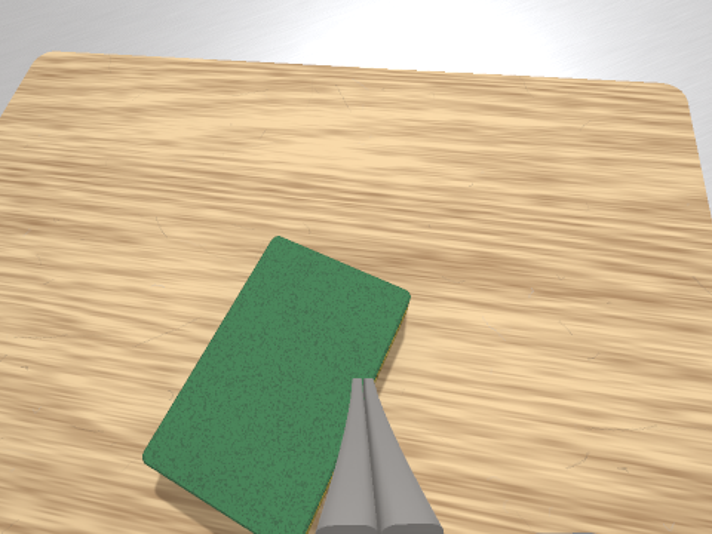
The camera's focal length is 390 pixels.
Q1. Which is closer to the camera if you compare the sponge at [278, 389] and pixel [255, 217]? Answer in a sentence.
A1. The sponge at [278, 389] and pixel [255, 217] differ in depth, and the closer of them is the sponge at [278, 389].

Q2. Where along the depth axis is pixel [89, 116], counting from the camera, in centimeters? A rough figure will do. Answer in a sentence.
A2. From where the picture was taken, pixel [89, 116] is about 26 cm away.

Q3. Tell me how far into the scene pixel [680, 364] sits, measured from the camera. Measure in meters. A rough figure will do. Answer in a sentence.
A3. The distance from the camera to pixel [680, 364] is 0.19 m.

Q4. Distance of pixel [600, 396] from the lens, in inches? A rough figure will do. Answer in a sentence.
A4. In this image, the depth of pixel [600, 396] is roughly 7 in.

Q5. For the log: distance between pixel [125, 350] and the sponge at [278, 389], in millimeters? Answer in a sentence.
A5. A straight line from pixel [125, 350] to the sponge at [278, 389] would be 93 mm long.

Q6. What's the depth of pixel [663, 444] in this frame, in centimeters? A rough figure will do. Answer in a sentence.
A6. The depth of pixel [663, 444] is 17 cm.

